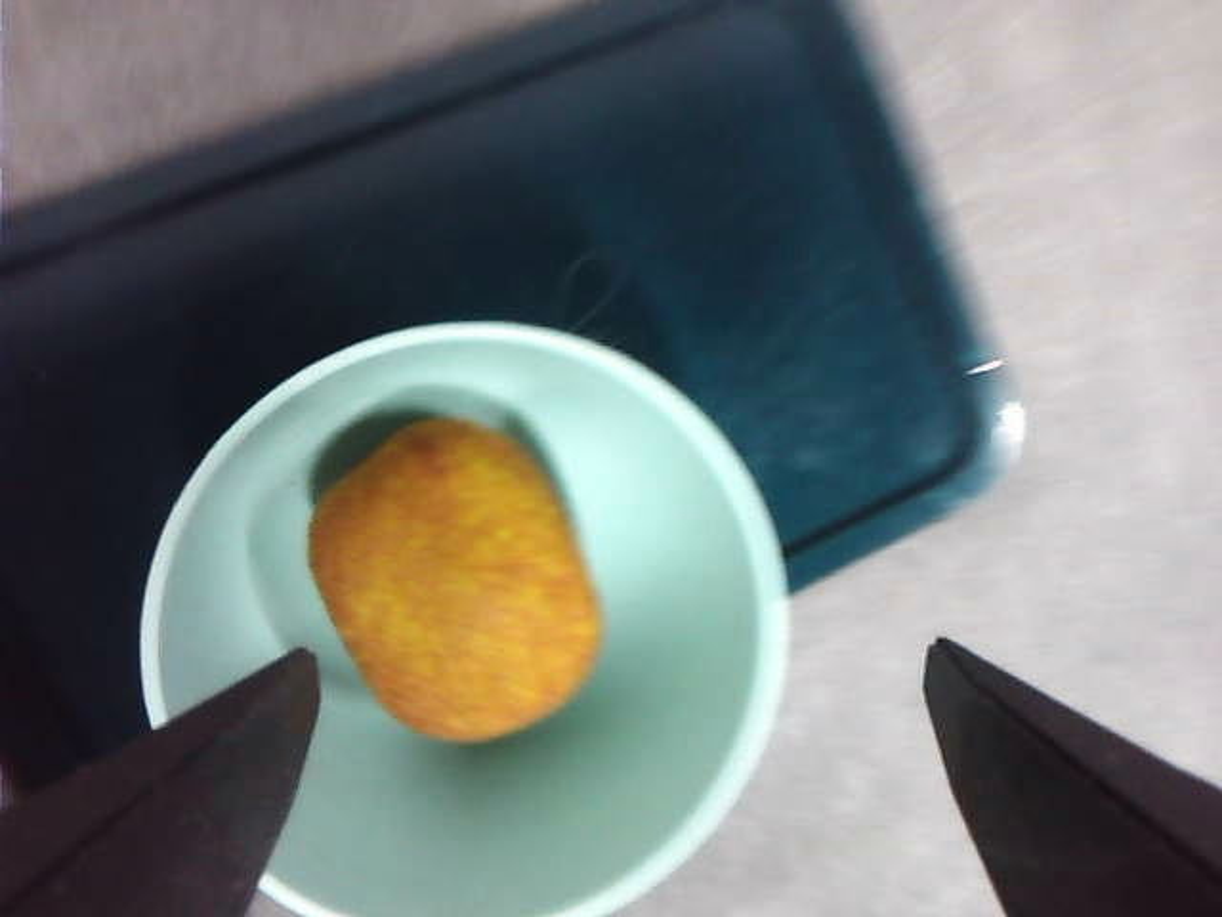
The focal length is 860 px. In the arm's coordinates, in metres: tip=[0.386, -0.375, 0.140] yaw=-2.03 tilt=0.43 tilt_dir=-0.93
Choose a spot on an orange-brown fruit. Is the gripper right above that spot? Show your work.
Orange-brown fruit: pixel (447, 568)
Where the gripper would land: (567, 603)
Error right in the picture: about -0.025 m
Error up in the picture: about 0.009 m
Picture right, in the arm's axes = (cos(yaw), sin(yaw)) = (cos(-2.03), sin(-2.03)) = (-0.443, -0.896)
Picture up, in the arm's axes = (-sin(yaw), cos(yaw)) = (0.896, -0.443)
Move = error right * picture right + error up * picture up = -0.025 * (-0.443, -0.896) + 0.009 * (0.896, -0.443) = (0.019, 0.018) m
Goal = tip + move = (0.386, -0.375) + (0.019, 0.018) = (0.405, -0.357) m
Distance to move = sqrt(0.019^2 + 0.018^2) = 0.026 m
Lined up (within 0.02 m)? 0.026 >= 0.02, so no
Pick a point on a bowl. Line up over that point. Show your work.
Bowl: pixel (562, 816)
Where the gripper would land: (567, 603)
Error right in the picture: about -0.001 m
Error up in the picture: about -0.048 m
Picture right, in the arm's axes = (cos(yaw), sin(yaw)) = (cos(-2.03), sin(-2.03)) = (-0.443, -0.896)
Picture up, in the arm's axes = (-sin(yaw), cos(yaw)) = (0.896, -0.443)
Move = error right * picture right + error up * picture up = -0.001 * (-0.443, -0.896) + (-0.048) * (0.896, -0.443) = (-0.043, 0.022) m
Goal = tip + move = (0.386, -0.375) + (-0.043, 0.022) = (0.343, -0.353) m
Distance to move = sqrt((-0.043)^2 + 0.022^2) = 0.048 m
Lined up before the move (within 0.02 m)? 0.048 >= 0.02, so no
